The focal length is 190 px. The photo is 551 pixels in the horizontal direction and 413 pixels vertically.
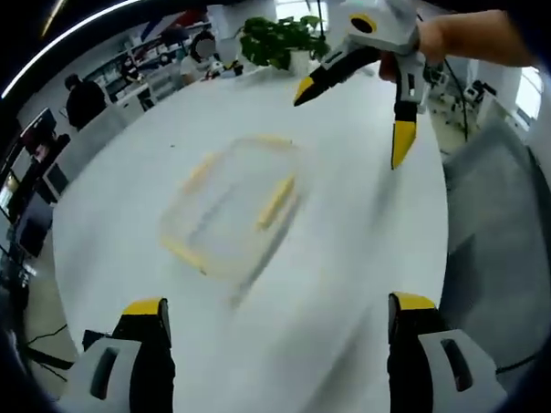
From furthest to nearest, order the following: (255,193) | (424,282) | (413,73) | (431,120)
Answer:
(431,120) → (255,193) → (424,282) → (413,73)

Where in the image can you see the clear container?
(228, 209)

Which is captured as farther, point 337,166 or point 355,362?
point 337,166

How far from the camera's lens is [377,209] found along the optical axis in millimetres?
243

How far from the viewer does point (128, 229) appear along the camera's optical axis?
28.1cm

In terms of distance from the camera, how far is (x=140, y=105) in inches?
73.97

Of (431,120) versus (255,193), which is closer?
(255,193)

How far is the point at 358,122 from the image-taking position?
0.382 metres

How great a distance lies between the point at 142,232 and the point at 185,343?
0.197 meters

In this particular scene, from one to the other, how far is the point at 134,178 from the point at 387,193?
1.728ft

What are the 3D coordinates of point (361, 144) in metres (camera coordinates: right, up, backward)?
(0.164, 0.119, -0.331)

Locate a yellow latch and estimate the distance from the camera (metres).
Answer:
(275, 199), 0.185 metres

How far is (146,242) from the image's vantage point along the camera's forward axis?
0.849 ft

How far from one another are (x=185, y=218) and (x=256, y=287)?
0.157 metres

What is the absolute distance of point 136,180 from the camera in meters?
0.368

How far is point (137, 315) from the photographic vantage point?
0.065m

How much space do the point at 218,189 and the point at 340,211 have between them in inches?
7.51

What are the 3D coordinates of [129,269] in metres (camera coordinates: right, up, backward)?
(-0.234, -0.099, -0.231)

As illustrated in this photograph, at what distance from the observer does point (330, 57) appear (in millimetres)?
188
